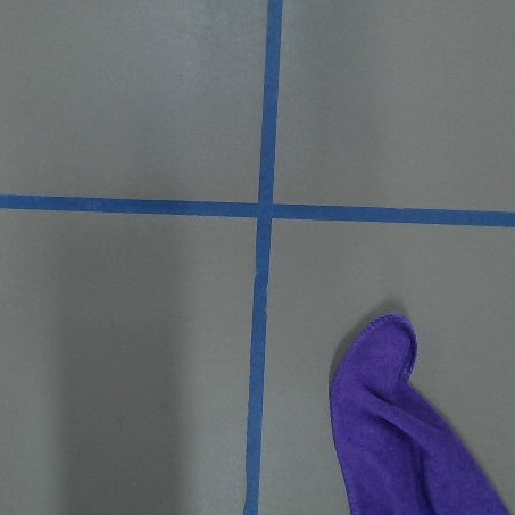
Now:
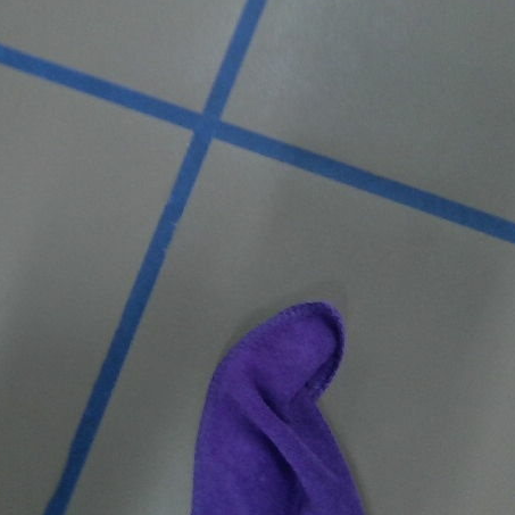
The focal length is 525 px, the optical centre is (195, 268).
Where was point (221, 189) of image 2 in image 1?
[290, 253]
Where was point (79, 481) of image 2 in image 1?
[258, 490]
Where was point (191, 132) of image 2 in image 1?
[255, 219]
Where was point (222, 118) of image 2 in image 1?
[274, 202]
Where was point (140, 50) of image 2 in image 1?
[198, 171]
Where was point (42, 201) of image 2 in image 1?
[165, 303]
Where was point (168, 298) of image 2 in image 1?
[279, 342]
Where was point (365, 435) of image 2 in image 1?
[450, 394]
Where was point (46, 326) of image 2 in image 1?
[198, 390]
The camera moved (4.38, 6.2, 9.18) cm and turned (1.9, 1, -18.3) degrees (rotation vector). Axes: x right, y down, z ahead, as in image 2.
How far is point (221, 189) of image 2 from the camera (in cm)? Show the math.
In image 1: (290, 253)
Lens distortion: small
Without the rotation = (290, 253) rotated by (-1.9, -1, 18.3) degrees = (278, 299)
Shift in y = 299 - 189 = 110 px
Pixels from centre = 299 - 268 = 31 px
Depth = (focal length * move down - pixels from centre * move ahead) / shift = (525 * 6.2 - 31 * 9.18) / 110 = (3255 - 284.58) / 110 = 2970.42 / 110 = 27.0 cm
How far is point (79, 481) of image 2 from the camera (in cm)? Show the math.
In image 1: (258, 490)
Lens distortion: small
Without the rotation = (258, 490) rotated by (-1.9, -1, 18.3) degrees = (173, 518)
Shift in x = 173 - 79 = 94 px
Pixels from centre = 173 - 195 = -22 px
Depth = (focal length * move right - pixels from centre * move ahead) / shift = (525 * 4.38 - (-22) * 9.18) / 94 = (2299.5 - (-201.96)) / 94 = 2501.46 / 94 = 26.6 cm
